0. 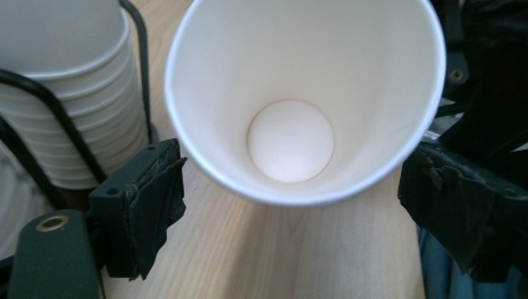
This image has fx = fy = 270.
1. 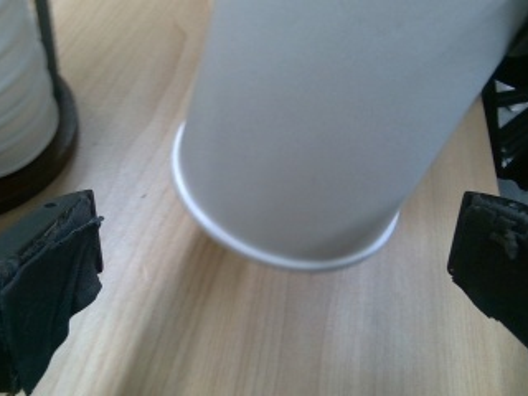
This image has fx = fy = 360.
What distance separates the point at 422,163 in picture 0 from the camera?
The camera sees the point at 422,163 in picture 0 at a depth of 0.086 m.
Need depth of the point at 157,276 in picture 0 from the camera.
In camera coordinates, the point at 157,276 in picture 0 has a depth of 0.199 m.
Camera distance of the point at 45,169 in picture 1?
The z-distance from the camera to the point at 45,169 in picture 1 is 0.161 m.
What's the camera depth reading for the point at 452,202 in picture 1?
As far as I can tell, the point at 452,202 in picture 1 is 0.243 m from the camera.
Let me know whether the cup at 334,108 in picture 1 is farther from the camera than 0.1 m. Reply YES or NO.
NO
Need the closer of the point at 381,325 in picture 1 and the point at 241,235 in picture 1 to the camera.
Depth-wise, of the point at 381,325 in picture 1 and the point at 241,235 in picture 1, the nearer is the point at 241,235 in picture 1.
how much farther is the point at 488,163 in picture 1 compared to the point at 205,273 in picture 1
The range offset of the point at 488,163 in picture 1 beyond the point at 205,273 in picture 1 is 0.104 m.
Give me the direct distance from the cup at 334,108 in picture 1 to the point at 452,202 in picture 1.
distance from the cup at 334,108 in picture 1 to the point at 452,202 in picture 1 is roughly 0.190 m
